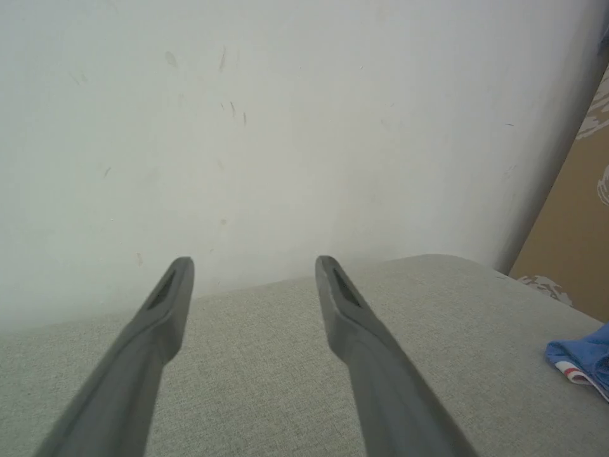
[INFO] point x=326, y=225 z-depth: 23 inches.
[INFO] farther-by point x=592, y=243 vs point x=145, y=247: 15 inches.
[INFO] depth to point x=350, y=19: 18 inches.
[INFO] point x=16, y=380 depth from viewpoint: 8 inches.
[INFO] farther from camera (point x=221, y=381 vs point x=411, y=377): Point x=221, y=381.
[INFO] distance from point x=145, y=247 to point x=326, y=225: 12 inches.
